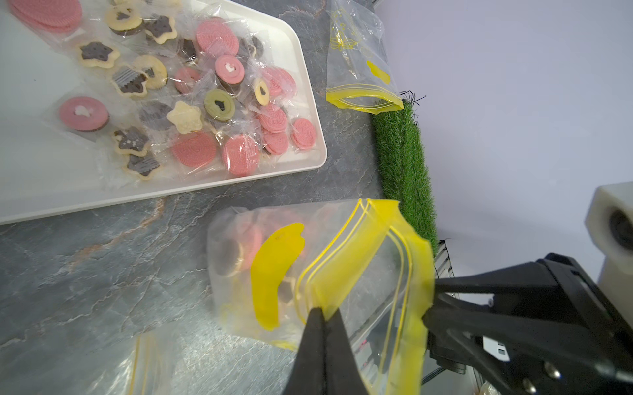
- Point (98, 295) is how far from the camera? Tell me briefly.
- Looks like 7.5 inches.
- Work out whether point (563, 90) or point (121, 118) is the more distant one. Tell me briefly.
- Point (563, 90) is the more distant one.
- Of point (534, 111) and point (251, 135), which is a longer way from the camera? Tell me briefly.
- Point (534, 111) is deeper.
